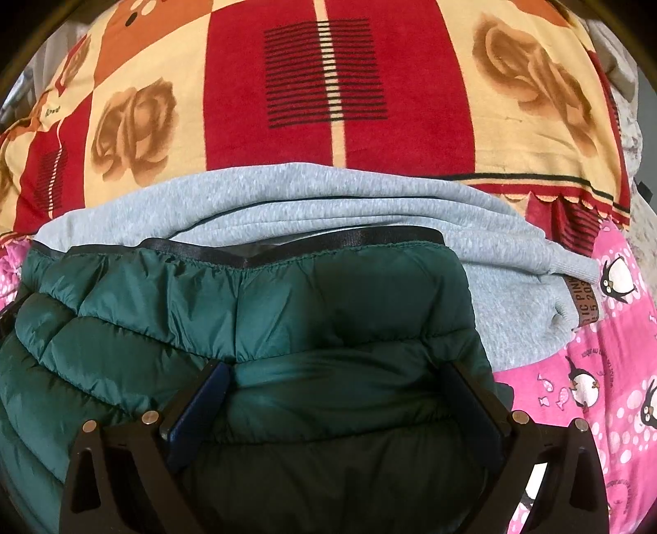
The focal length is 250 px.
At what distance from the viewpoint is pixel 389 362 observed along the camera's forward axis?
0.099 meters

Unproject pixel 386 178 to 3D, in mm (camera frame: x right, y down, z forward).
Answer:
(50, -78, 209)

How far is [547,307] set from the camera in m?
0.148

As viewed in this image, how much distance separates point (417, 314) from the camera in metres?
0.107

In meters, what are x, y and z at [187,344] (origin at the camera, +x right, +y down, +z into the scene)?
(-0.074, 0.039, 0.113)

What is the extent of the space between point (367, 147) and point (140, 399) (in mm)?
257

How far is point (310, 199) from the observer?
0.707 ft

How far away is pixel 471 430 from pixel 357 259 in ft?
0.283

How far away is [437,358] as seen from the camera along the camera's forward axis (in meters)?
0.102

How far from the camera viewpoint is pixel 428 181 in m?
0.204

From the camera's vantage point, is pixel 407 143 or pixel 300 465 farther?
pixel 407 143

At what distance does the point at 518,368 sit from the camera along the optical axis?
0.143 meters

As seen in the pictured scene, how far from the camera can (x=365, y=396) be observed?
3.67 inches

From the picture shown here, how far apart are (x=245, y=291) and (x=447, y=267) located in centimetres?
9.9

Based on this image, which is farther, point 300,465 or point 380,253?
point 380,253

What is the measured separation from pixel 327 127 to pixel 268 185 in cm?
8.0

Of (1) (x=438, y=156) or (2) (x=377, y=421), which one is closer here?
(2) (x=377, y=421)

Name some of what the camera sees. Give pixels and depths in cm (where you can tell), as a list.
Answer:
- folded grey sweat garment [329,193]: 21.2 cm
- brown label [584,304]
- folded dark green puffer jacket [288,296]: 11.0 cm
